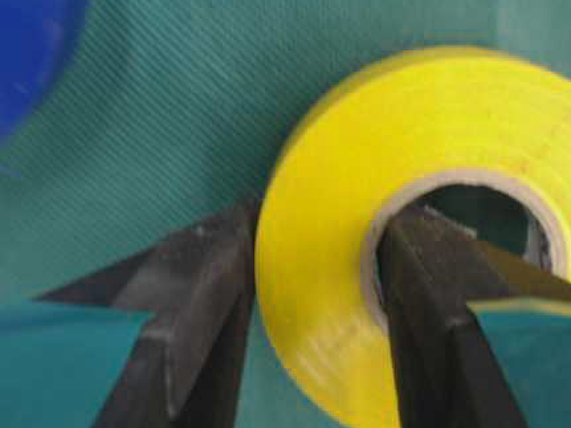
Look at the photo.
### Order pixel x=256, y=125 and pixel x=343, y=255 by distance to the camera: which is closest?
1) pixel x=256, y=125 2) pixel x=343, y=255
2) pixel x=343, y=255

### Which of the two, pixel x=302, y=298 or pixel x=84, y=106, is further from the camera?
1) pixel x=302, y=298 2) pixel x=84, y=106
2) pixel x=84, y=106

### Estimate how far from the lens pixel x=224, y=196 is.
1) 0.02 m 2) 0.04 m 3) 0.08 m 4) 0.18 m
4) 0.18 m

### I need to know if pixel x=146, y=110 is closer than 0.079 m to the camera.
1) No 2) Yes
1) No

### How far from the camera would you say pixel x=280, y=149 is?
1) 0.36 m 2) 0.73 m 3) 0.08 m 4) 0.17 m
4) 0.17 m

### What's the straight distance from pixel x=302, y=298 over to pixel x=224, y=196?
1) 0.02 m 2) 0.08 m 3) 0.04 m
3) 0.04 m

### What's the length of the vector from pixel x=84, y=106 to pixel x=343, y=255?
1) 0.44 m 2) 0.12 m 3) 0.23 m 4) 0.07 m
4) 0.07 m

